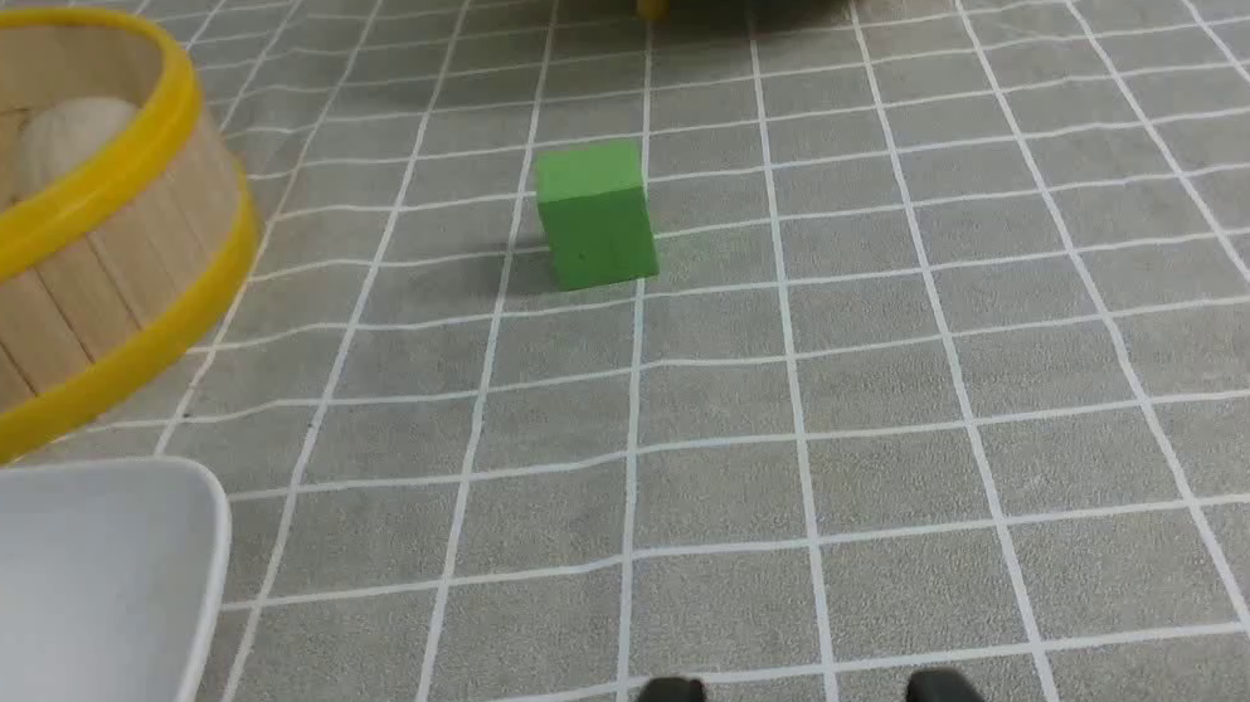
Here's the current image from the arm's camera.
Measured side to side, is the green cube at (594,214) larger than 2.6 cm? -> Yes.
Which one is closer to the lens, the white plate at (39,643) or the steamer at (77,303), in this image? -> The white plate.
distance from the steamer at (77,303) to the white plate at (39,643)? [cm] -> 11.9 cm.
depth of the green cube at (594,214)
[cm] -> 38.5 cm.
